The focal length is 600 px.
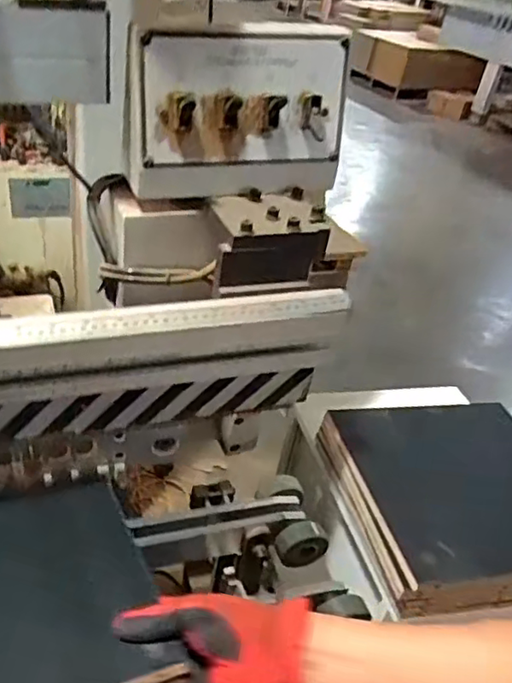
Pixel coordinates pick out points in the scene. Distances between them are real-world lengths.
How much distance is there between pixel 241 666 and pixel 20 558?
0.949ft

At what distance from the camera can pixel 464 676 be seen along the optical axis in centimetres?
42.1

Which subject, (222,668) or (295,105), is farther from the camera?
(295,105)

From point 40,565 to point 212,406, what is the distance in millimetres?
258

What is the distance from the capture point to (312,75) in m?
0.667

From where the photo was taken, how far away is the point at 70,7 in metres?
0.547

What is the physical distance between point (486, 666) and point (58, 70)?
2.006ft

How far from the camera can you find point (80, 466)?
0.717 meters

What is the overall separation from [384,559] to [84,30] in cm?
62.8

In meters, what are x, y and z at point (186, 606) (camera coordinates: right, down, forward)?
(-0.056, 0.213, 0.461)

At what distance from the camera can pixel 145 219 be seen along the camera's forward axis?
2.134 ft

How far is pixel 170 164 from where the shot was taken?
62.8 centimetres

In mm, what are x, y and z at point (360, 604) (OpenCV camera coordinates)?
(104, 267, 607)

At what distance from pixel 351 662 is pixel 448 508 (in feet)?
1.140

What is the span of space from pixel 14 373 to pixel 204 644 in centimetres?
29.5

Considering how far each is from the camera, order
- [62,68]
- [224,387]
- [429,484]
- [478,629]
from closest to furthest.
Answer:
1. [478,629]
2. [62,68]
3. [224,387]
4. [429,484]

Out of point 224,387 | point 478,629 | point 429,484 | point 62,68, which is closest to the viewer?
point 478,629

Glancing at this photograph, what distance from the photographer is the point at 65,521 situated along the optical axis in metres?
0.628

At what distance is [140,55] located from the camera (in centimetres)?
58.1

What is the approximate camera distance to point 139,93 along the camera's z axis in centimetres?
60.0

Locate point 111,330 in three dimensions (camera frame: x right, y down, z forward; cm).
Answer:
(-13.9, -1.0, 55.8)

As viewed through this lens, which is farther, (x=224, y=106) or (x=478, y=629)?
(x=224, y=106)

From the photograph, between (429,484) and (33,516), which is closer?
(33,516)
